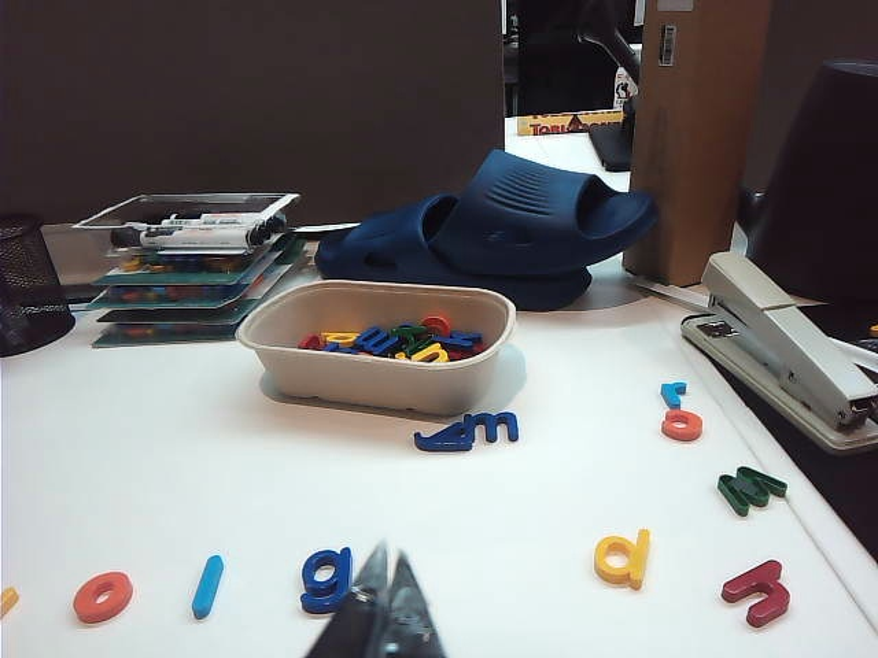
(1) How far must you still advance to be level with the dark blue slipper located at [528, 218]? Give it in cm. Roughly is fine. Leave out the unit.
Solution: 41
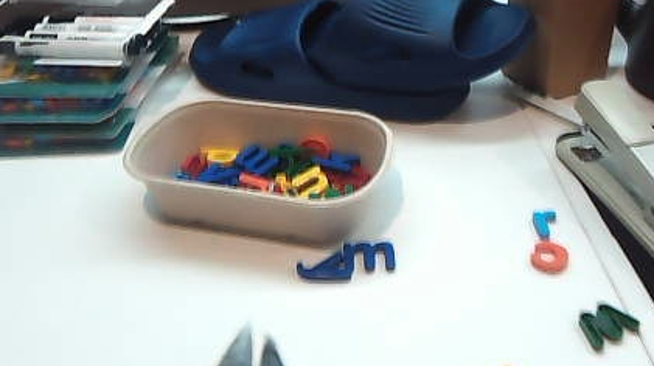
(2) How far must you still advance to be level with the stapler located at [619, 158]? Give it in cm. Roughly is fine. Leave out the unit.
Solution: 33
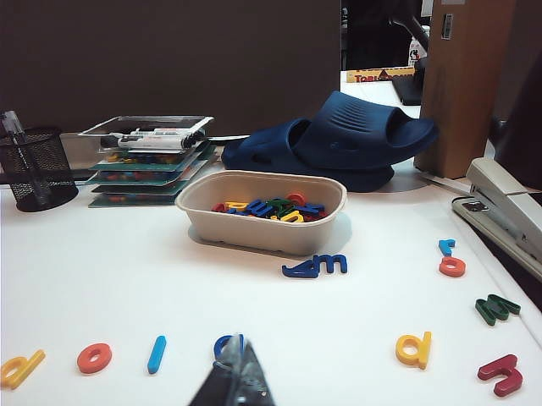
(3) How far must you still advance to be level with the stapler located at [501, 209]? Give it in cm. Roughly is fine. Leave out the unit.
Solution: 27
